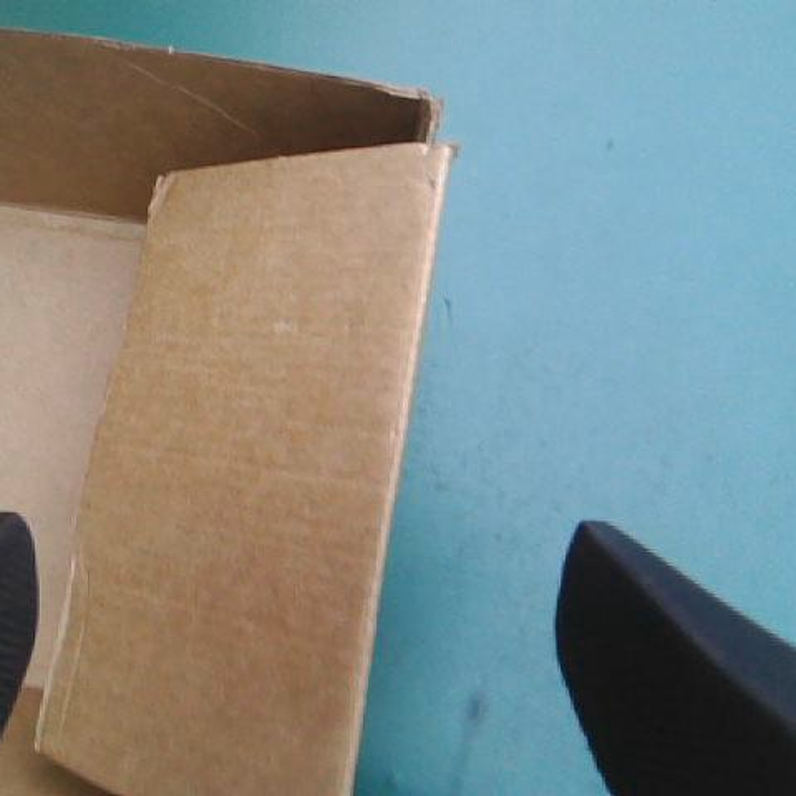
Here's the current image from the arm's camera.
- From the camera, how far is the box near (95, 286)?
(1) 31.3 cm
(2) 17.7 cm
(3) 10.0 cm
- (1)
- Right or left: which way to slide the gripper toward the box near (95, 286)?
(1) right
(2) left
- (2)
